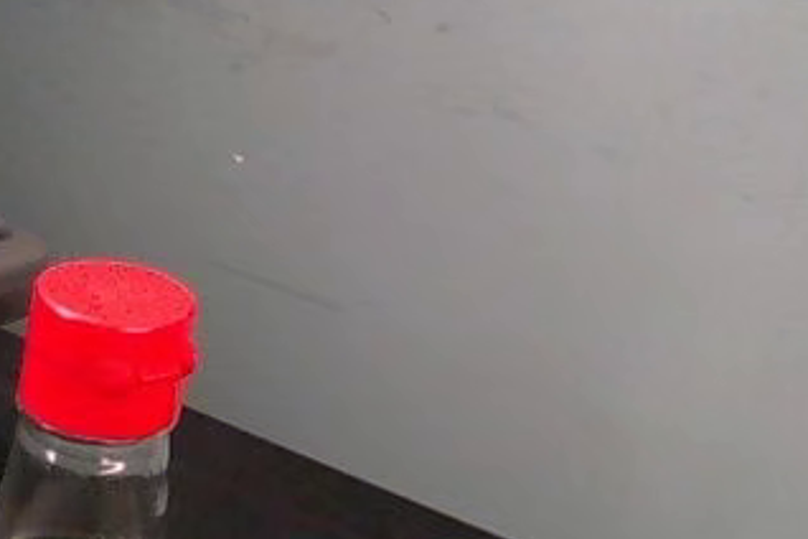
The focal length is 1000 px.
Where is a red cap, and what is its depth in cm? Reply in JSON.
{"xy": [107, 367], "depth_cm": 16.6}
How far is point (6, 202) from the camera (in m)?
0.86
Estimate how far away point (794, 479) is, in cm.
69.9
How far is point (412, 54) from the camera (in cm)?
70.8
